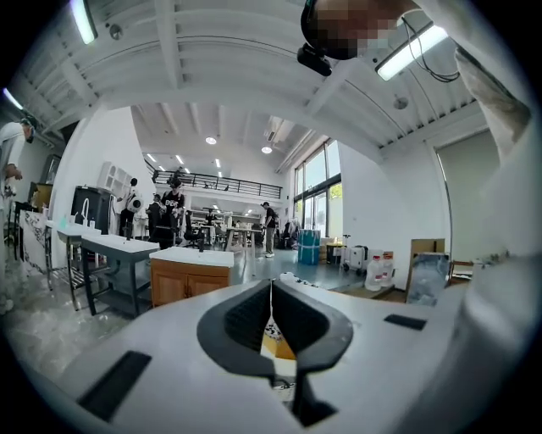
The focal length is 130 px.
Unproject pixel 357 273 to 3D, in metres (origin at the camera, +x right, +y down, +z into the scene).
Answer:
(1.766, 1.145, 2.149)

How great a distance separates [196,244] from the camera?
156.77 inches

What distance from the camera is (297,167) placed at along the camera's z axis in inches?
286.68

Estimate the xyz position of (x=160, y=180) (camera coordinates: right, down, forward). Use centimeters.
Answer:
(-691.9, -225.6, 644.2)

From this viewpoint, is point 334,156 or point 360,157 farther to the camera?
point 334,156

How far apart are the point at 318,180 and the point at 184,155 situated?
7.39m

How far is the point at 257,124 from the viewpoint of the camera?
533.8cm

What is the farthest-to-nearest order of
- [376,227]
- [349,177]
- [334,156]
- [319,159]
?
[319,159], [334,156], [349,177], [376,227]

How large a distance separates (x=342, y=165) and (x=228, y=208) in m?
6.20

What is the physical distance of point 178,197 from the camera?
2.49 meters

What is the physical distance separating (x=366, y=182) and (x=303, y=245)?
2.31 m

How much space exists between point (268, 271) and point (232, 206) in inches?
224.93

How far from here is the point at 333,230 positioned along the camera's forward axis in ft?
13.67

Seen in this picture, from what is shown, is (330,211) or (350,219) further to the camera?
(330,211)

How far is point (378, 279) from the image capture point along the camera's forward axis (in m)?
1.53

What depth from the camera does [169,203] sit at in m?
2.35

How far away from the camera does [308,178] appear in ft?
19.84

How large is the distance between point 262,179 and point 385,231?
6586 mm

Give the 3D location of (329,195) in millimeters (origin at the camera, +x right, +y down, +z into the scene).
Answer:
(2234, -807, 4548)

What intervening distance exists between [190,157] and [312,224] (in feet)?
24.99

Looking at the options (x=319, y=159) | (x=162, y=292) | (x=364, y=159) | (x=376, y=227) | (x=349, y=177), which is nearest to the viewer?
(x=162, y=292)

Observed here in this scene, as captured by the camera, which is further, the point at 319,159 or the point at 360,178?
the point at 319,159

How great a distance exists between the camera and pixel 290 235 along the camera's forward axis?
20.446 feet
